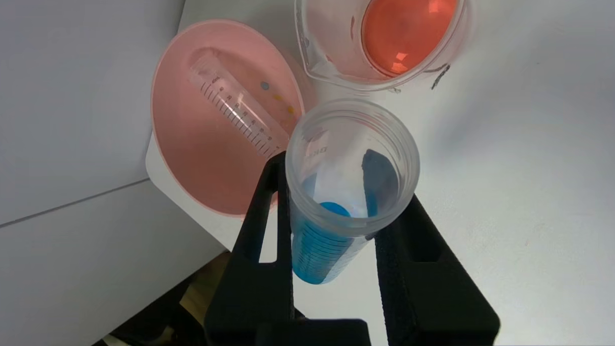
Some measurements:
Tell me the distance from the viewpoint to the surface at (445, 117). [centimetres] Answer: about 25.0 cm
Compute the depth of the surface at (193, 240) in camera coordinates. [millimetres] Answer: about 701 mm
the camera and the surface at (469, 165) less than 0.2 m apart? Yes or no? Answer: no
